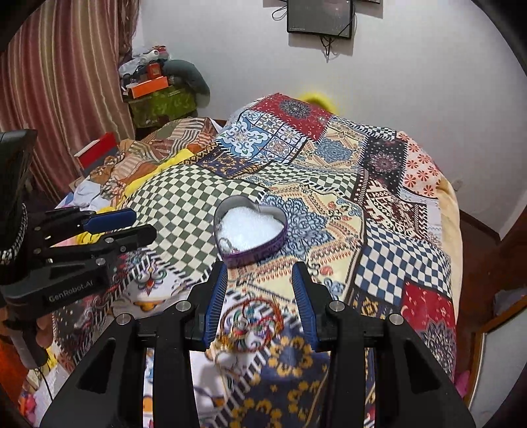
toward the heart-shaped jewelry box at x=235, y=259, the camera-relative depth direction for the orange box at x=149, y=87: closer
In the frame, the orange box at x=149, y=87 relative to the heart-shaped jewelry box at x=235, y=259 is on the left.
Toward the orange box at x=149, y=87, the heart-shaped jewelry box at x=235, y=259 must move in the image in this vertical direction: up.
